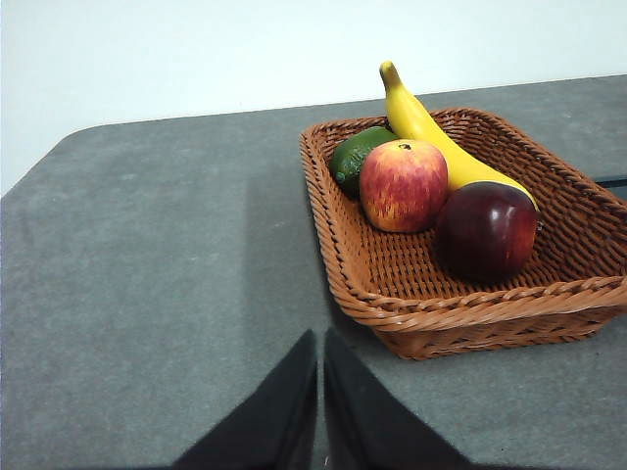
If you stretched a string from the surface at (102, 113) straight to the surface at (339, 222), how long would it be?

Close to 550 mm.

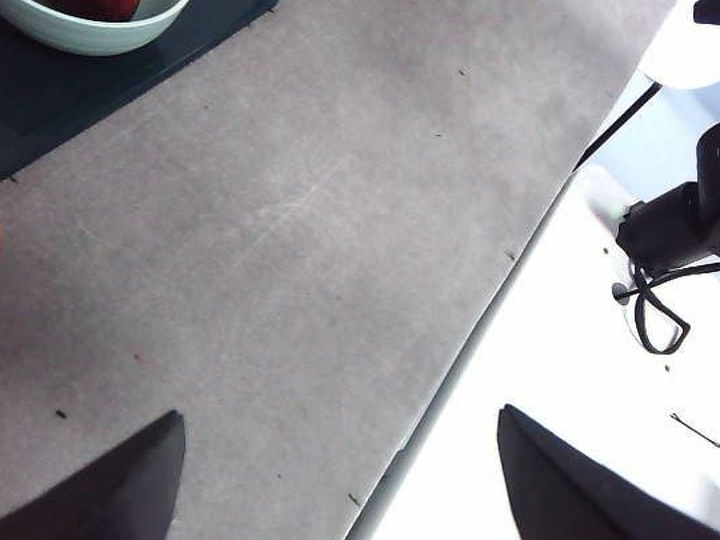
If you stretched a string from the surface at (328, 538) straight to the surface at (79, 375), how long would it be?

Close to 154 mm.

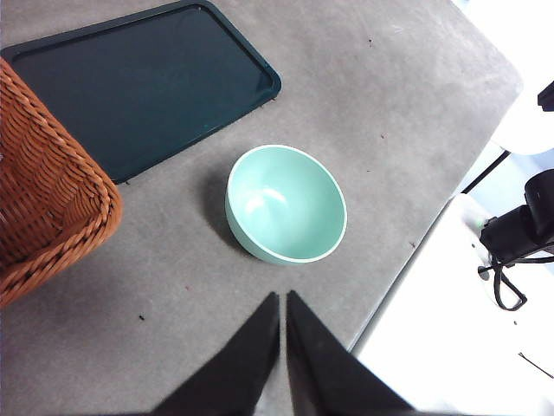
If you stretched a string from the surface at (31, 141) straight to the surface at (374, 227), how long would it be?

Close to 351 mm.

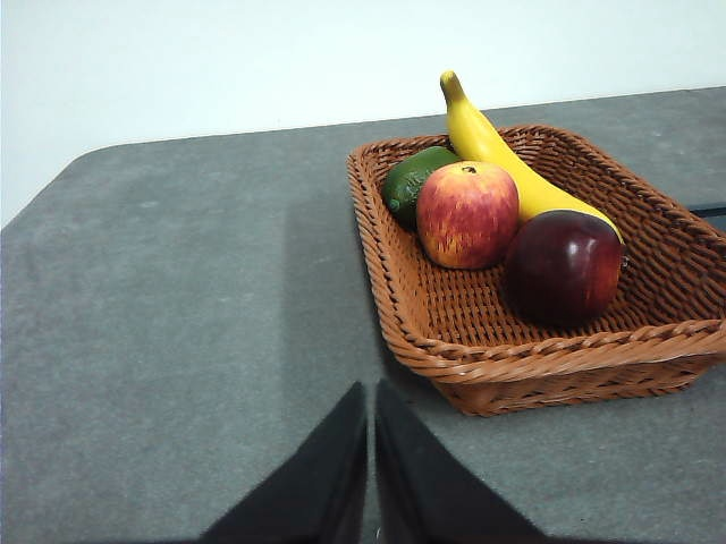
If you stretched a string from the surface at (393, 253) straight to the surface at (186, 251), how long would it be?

Close to 214 mm.

